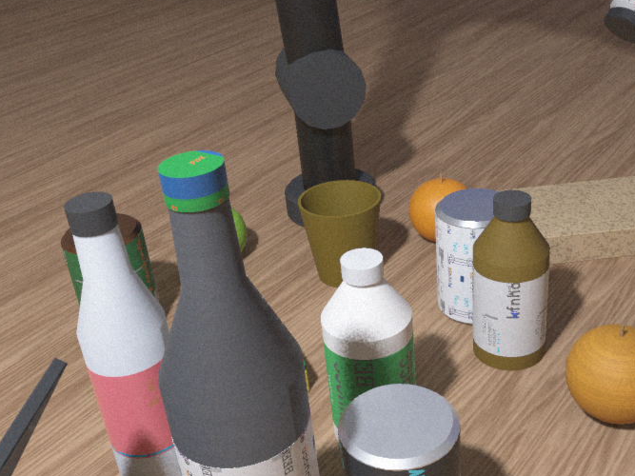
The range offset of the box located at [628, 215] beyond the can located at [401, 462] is 37.1 cm.
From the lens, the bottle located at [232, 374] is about 38.0 cm away.
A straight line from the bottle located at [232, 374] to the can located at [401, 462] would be 12.6 cm long.
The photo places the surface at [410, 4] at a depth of 185.9 cm.
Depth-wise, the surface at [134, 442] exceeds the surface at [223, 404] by 18.0 cm.
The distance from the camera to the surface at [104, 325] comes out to 51.9 cm.
